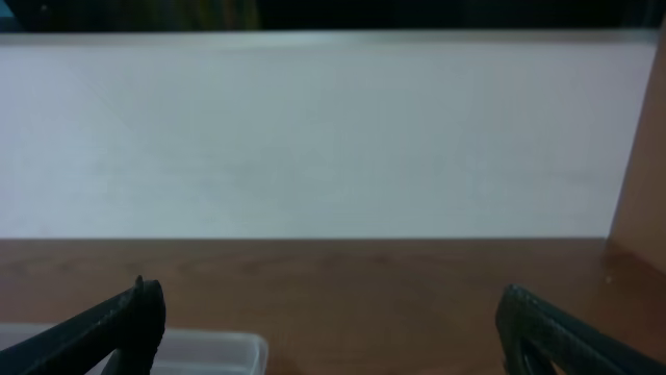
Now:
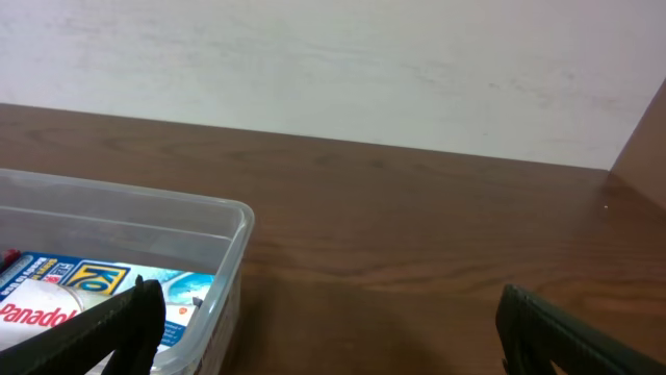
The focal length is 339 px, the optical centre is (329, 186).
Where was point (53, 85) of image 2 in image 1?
[81, 217]
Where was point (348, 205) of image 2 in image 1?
[357, 309]
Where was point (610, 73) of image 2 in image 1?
[580, 151]
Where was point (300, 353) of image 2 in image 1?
out of view
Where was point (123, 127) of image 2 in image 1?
[143, 249]
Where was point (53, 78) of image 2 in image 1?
[82, 211]
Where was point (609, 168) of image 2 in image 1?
[606, 235]
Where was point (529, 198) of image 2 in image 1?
[532, 278]
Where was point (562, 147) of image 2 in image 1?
[555, 220]
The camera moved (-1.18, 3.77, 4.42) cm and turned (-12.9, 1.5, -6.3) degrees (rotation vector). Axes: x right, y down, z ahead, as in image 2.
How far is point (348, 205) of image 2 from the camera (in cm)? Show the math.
Same point in image 1: (357, 309)
Lens distortion: small
With the camera's turn undone = (357, 309) rotated by (12.9, -1.5, 6.3) degrees = (338, 230)
Disparity in y = 230 - 205 = 25 px
Pixels from centre = 230 - 186 = 44 px
Depth = (focal length * move down - pixels from centre * move ahead) / disparity = (339 * 3.77 - 44 * 4.42) / 25 = (1278.03 - 194.48) / 25 = 1083.55 / 25 = 43.3 cm
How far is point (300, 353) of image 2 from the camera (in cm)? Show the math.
Same point in image 1: out of view, so can't triangulate
Depth by eye: about 25.7 cm
